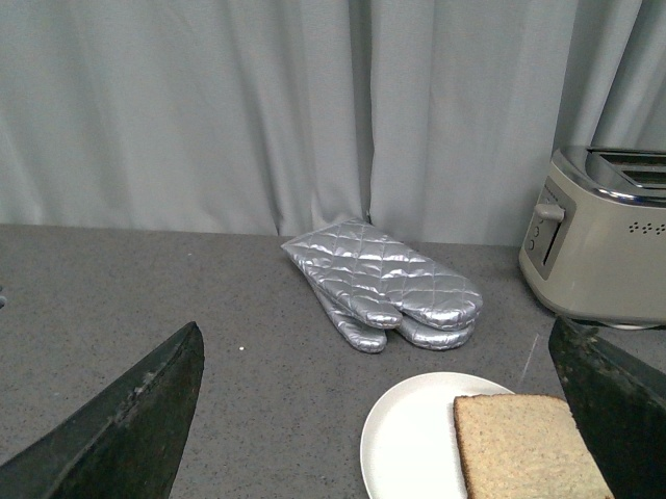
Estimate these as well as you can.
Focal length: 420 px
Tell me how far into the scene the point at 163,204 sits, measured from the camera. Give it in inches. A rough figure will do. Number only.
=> 27
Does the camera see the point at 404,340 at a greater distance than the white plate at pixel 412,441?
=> yes
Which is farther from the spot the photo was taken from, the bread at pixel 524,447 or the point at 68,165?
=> point at 68,165
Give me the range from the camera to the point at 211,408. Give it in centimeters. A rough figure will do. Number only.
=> 41
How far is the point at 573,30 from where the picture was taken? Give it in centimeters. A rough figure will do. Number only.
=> 53
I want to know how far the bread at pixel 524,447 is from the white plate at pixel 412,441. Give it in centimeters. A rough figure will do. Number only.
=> 10
